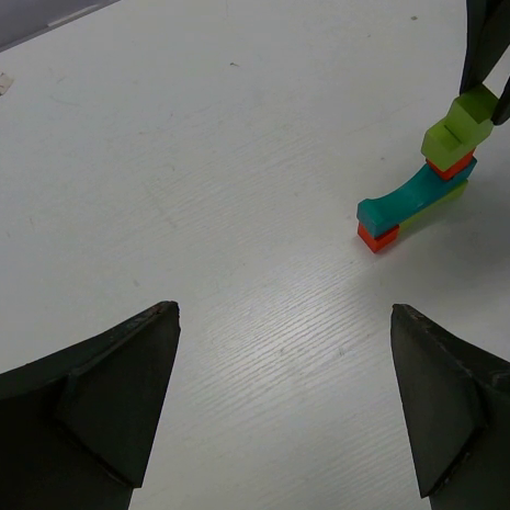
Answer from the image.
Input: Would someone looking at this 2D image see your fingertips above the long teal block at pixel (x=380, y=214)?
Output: no
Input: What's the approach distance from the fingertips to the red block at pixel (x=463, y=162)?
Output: 18.9 cm
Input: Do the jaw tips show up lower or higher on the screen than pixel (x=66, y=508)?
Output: higher
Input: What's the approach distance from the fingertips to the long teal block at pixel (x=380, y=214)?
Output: 16.3 cm
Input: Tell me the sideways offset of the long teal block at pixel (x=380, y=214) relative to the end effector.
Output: right by 6.8 cm
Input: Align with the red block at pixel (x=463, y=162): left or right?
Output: right
